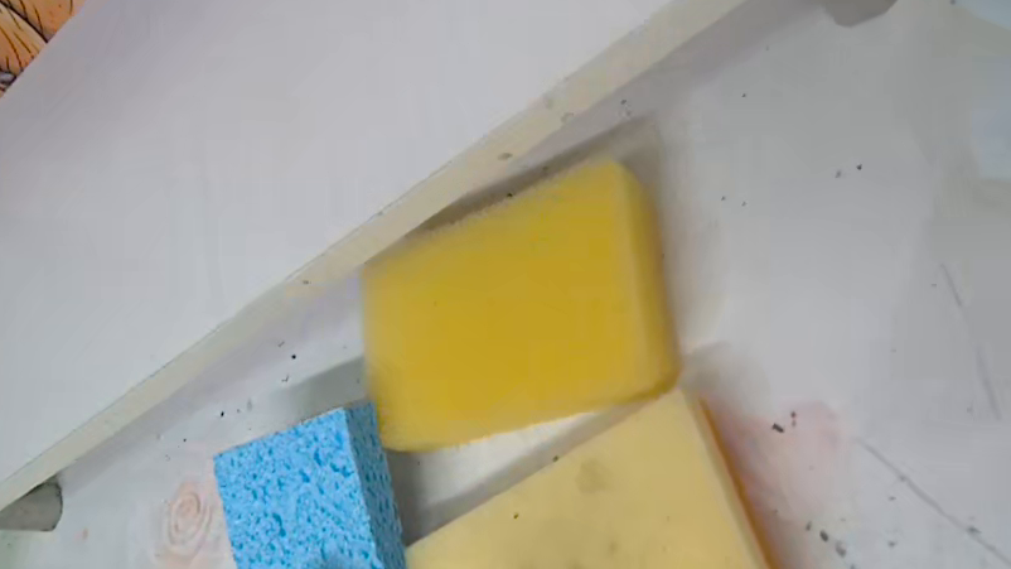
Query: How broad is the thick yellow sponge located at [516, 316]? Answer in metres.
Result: Approximately 0.071m.
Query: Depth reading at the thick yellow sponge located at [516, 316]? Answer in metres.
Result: It's roughly 0.285m from the lens.
